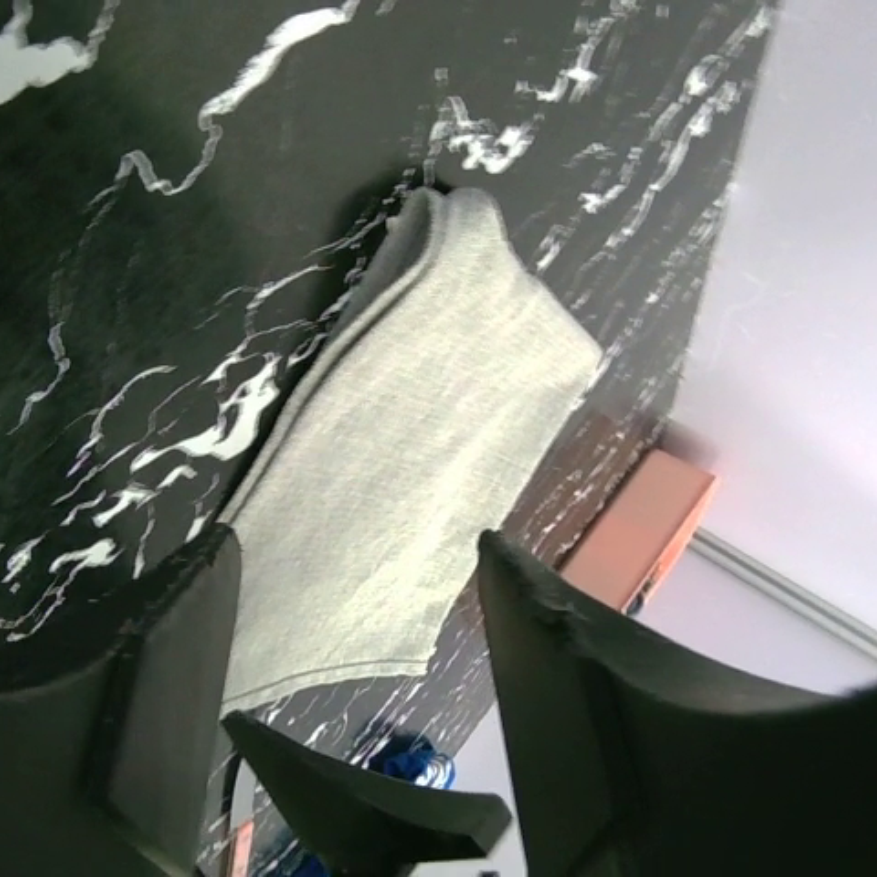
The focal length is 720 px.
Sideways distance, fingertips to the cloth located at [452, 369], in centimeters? That's 3.7 centimeters right.
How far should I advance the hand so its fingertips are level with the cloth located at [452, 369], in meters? 0.151 meters along the approach axis.
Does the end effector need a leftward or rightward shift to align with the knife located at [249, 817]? Going by the photo, left.
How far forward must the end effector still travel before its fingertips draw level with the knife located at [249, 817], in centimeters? About 2.8 centimeters along the axis.
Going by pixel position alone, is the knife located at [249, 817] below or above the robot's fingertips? In the photo, the knife located at [249, 817] is below the robot's fingertips.
